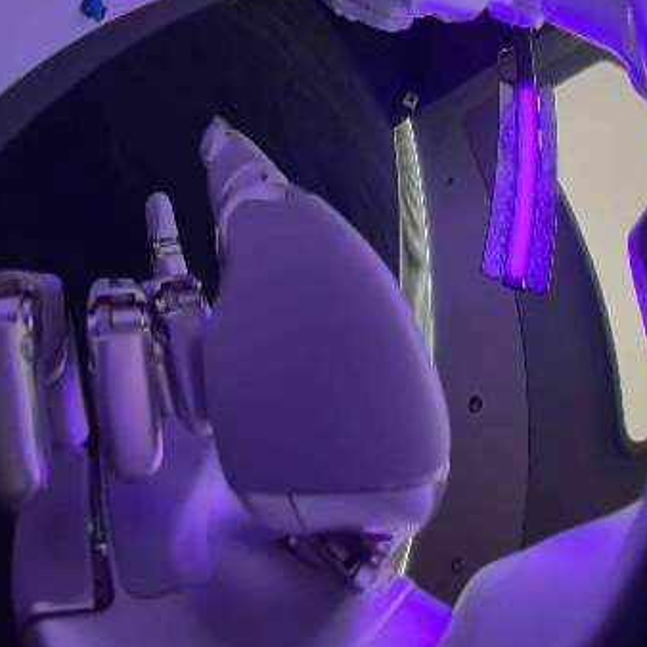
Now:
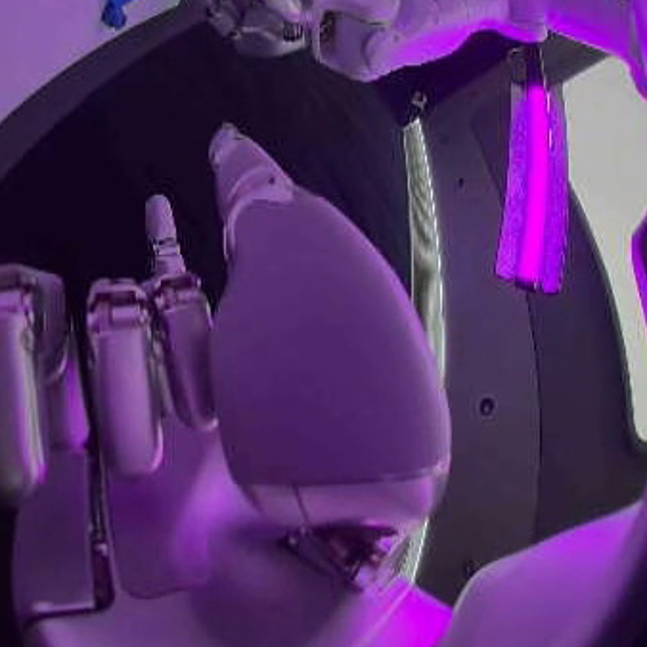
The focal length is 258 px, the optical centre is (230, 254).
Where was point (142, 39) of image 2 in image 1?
[125, 31]
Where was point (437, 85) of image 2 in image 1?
[428, 87]
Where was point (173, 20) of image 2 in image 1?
[157, 13]
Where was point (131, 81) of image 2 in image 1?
[114, 73]
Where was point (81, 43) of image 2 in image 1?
[60, 34]
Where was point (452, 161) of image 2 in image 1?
[442, 161]
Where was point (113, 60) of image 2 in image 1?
[96, 52]
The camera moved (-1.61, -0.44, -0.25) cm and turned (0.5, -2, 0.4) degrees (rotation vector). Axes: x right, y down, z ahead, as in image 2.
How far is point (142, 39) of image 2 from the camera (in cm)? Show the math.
Same point in image 1: (125, 31)
Lens distortion: too large to triangulate
Estimated depth: about 34.3 cm
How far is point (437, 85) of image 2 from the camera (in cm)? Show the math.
Same point in image 1: (428, 87)
Lens distortion: too large to triangulate
Estimated depth: about 195.3 cm
